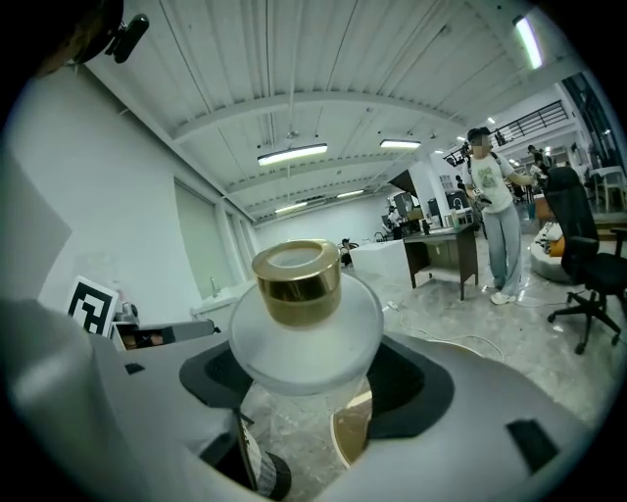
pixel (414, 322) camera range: 4.1 feet
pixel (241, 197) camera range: 12.2 feet
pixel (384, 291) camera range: 7.1 feet
